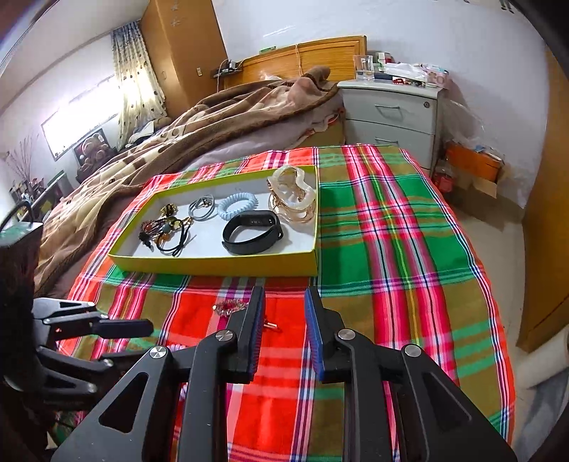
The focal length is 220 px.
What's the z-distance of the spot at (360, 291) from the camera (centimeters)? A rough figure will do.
17 cm
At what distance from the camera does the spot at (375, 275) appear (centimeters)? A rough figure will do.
18 cm
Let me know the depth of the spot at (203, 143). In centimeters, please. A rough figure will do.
60 cm
